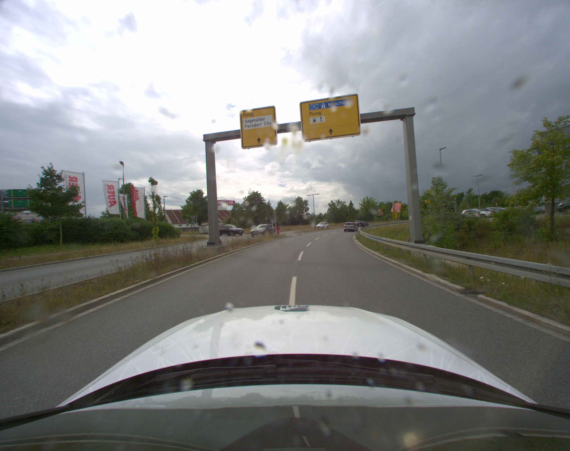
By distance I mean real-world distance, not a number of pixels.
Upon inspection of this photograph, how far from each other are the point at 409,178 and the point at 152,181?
738 inches

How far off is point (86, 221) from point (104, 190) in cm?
658

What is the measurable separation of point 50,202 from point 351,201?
66.2 m

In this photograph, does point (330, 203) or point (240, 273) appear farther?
point (330, 203)

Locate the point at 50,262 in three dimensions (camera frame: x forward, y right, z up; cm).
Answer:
(944, -1058, -167)

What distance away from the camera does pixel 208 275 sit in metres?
6.51

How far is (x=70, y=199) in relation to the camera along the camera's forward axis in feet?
57.4

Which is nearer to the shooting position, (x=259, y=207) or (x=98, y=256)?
(x=98, y=256)

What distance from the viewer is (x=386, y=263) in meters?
8.54

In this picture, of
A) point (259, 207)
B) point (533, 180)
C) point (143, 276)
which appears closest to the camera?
point (143, 276)

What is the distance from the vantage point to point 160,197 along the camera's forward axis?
18.0m

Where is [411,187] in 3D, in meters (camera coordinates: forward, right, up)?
(10.55, 6.07, 1.81)

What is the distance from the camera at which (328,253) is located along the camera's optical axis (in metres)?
11.5

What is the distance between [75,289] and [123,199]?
1351 inches

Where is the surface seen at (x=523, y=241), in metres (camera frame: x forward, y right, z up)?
(10.68, 11.72, -0.88)

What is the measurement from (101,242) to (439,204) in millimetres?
30719

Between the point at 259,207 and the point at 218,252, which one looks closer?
the point at 218,252

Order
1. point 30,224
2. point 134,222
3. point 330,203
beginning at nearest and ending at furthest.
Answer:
point 30,224 < point 134,222 < point 330,203

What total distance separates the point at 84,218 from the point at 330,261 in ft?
78.6

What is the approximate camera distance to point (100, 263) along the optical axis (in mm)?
9633

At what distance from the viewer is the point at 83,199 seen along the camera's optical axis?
72.4 feet

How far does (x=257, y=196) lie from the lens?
2469 inches

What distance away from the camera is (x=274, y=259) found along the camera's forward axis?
373 inches
